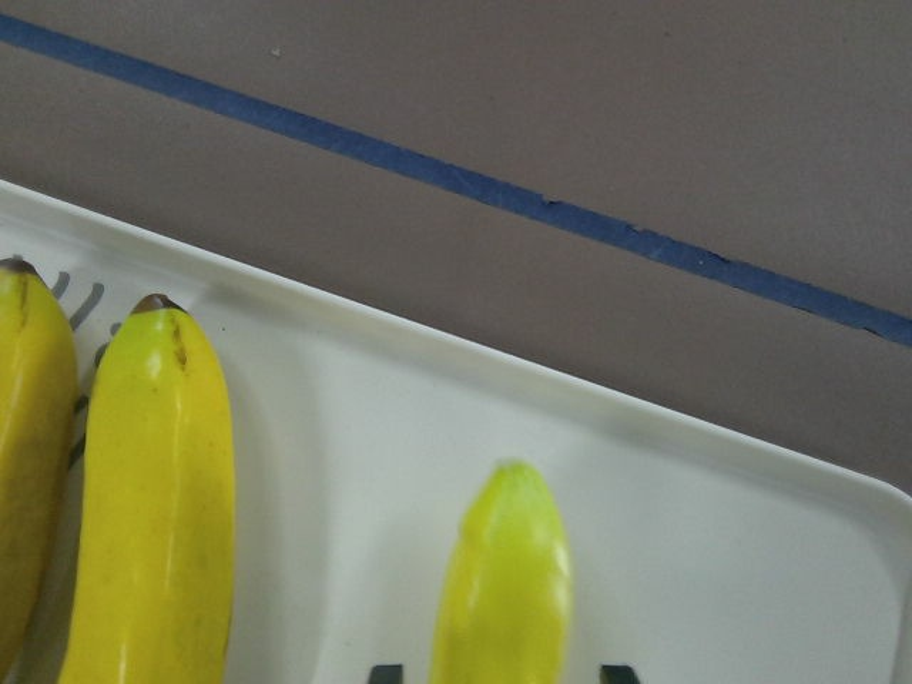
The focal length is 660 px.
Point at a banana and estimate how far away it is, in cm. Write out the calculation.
Pixel: (150, 623)
Edge pixels: (84, 486), (233, 502)
Apparent size = √((233 − 84)² + (502 − 486)²) = 150 px
Actual size ≈ 3.9 cm
Distance from the camera = focal length × actual size / apparent size = 660 × 3.9 / 150 = 17.2 cm
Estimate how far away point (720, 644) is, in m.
0.201
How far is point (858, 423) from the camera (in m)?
0.220
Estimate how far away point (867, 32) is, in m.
0.250
